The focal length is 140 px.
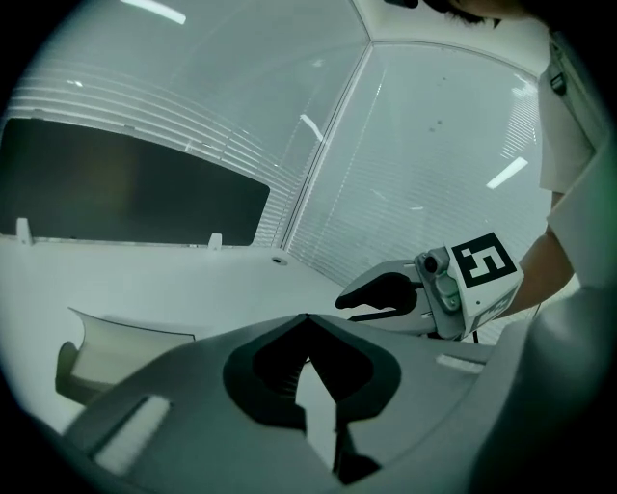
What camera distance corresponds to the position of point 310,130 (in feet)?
1.718

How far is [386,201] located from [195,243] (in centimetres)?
65.6

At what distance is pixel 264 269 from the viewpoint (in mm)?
442

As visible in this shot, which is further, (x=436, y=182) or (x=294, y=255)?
(x=294, y=255)

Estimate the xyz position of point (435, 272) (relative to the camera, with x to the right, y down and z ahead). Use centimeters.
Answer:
(13.7, 2.9, 12.8)

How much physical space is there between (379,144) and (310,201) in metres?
0.399

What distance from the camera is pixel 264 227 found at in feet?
1.814

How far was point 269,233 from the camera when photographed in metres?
0.585

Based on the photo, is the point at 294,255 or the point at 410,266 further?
the point at 294,255

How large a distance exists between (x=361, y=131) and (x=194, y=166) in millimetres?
679

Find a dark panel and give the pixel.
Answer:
(125,197)

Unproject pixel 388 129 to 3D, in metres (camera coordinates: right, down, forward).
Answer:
(0.349, -0.511, 0.491)

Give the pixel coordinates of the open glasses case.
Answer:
(106,352)

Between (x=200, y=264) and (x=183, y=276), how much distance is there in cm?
6.3

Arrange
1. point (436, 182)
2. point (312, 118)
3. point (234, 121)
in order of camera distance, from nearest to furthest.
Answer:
point (234, 121) < point (436, 182) < point (312, 118)

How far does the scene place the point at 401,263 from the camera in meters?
0.175

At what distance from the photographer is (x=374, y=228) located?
533 mm

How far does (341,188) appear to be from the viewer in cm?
59.8

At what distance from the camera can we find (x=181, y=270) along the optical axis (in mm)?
257
